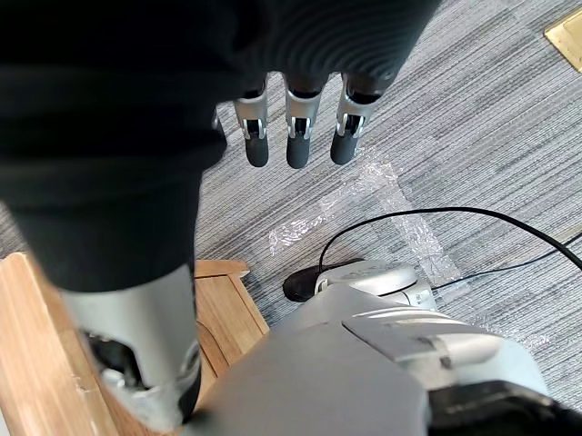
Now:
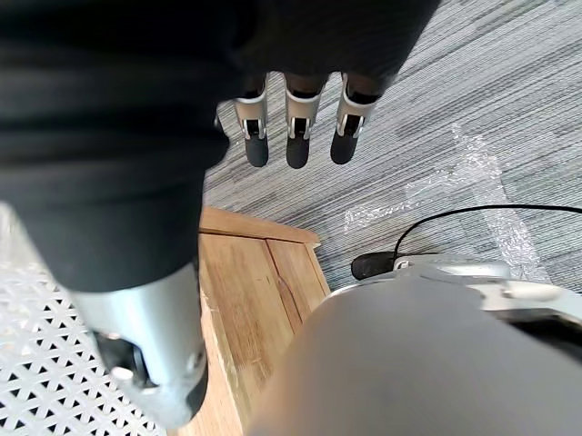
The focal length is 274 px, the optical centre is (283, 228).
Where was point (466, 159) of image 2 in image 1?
[366, 169]
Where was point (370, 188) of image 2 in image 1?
[288, 207]
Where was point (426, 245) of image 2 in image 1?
[347, 254]
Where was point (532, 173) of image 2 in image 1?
[422, 173]
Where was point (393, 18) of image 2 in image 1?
on the gripper
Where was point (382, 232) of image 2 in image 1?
[306, 248]
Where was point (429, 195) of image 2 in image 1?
[342, 206]
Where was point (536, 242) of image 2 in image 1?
[437, 235]
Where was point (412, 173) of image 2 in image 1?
[323, 187]
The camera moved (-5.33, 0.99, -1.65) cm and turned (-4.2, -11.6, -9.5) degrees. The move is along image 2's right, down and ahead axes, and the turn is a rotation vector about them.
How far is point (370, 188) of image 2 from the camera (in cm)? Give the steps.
Match in image 1: (288, 207)
Lens distortion: small
Without the rotation = (288, 207) rotated by (4.2, 11.6, 9.5) degrees = (350, 192)
Parallax in x = 350 − 370 = -20 px
Pixels from centre = 350 − 283 = 67 px
Depth = (focal length × move right − pixels from centre × move ahead) / parallax = (274 × (-5.33) − 67 × (-1.65)) / (-20) = (-1460.42 − (-110.55)) / (-20) = -1349.87 / (-20) = 67.5 cm
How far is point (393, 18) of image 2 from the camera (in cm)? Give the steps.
Match in image 1: it moves with the camera, so can't triangulate
Depth by eye ≈ 5.4 cm
